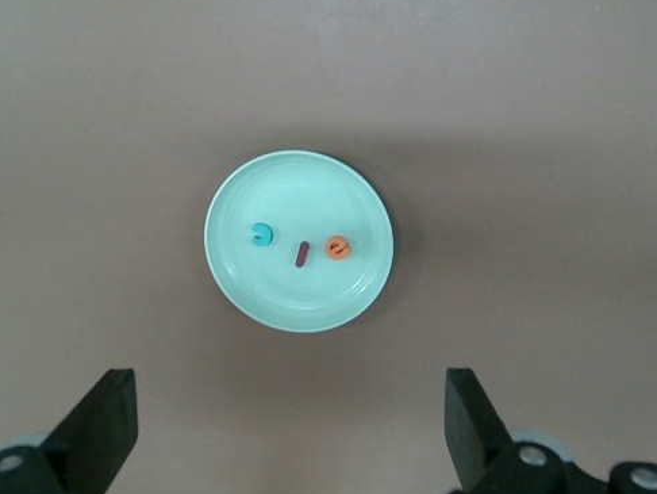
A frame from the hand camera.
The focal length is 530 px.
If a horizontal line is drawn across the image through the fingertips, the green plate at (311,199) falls above it.
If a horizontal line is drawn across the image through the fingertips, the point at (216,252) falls above it.
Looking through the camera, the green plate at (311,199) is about 54.7 centimeters away.
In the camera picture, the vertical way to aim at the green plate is up.
